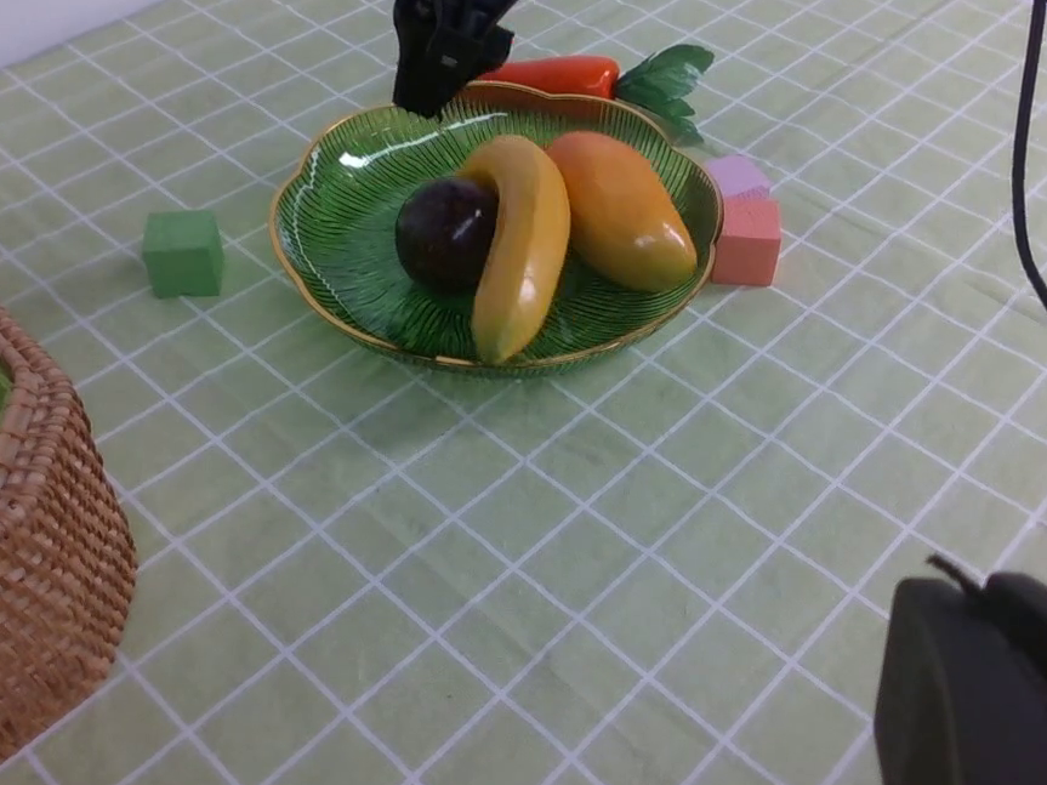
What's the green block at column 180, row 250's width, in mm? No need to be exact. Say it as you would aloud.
forty millimetres
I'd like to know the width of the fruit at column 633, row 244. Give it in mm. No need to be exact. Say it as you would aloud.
fifty-five millimetres
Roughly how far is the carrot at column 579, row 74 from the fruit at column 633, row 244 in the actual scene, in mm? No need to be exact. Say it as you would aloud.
one hundred ninety millimetres
